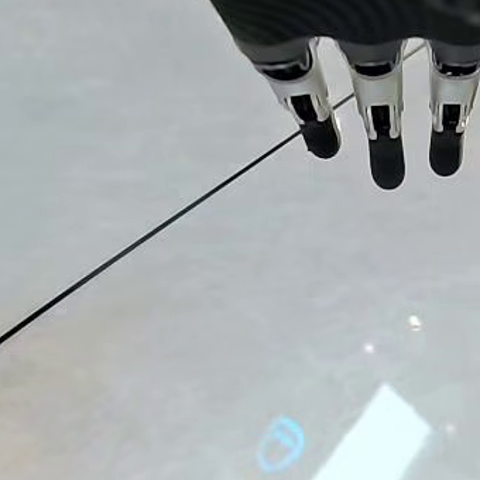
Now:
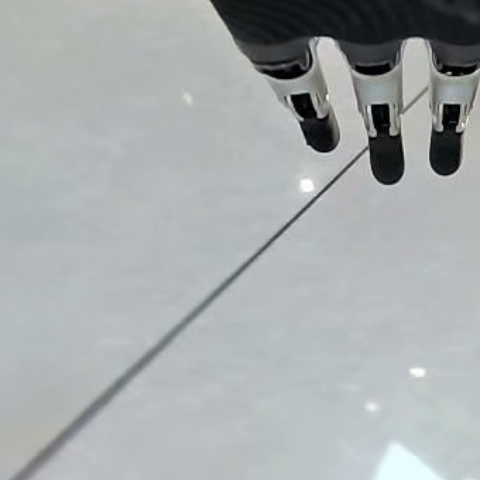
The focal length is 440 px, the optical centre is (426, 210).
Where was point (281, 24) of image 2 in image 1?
on the gripper
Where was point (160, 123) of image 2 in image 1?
[159, 12]
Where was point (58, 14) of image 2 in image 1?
out of view
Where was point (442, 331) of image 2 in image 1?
[412, 251]
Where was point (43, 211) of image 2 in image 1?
[40, 80]
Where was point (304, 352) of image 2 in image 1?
[275, 248]
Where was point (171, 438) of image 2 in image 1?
[143, 301]
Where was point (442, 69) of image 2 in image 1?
on the gripper
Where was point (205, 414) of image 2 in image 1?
[176, 286]
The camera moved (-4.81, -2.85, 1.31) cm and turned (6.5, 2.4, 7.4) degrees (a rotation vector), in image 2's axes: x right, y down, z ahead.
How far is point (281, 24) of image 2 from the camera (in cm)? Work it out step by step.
Match in image 1: it moves with the camera, so can't triangulate
Estimated depth ≈ 7.7 cm
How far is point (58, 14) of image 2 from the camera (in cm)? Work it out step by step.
Match in image 1: out of view, so can't triangulate
Estimated depth ≈ 51.8 cm
